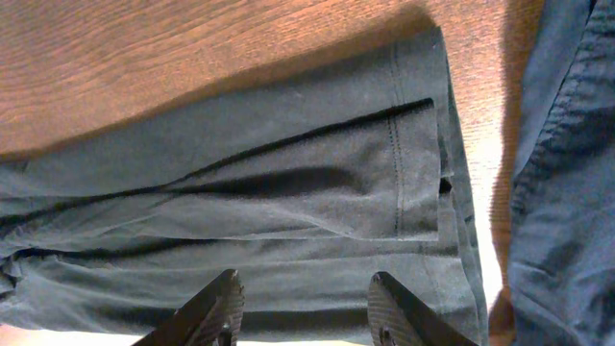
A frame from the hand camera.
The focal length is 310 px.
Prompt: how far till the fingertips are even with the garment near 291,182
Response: 4.6 in

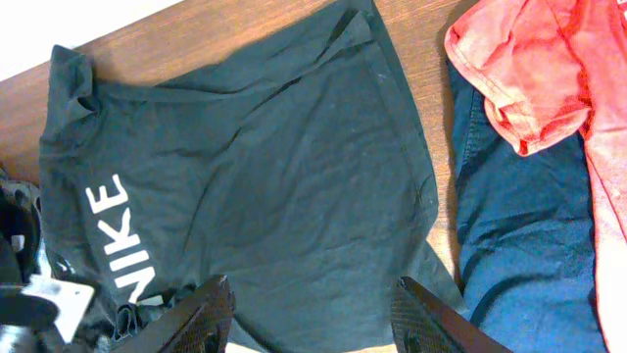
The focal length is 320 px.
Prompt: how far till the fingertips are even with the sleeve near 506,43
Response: 12.3 in

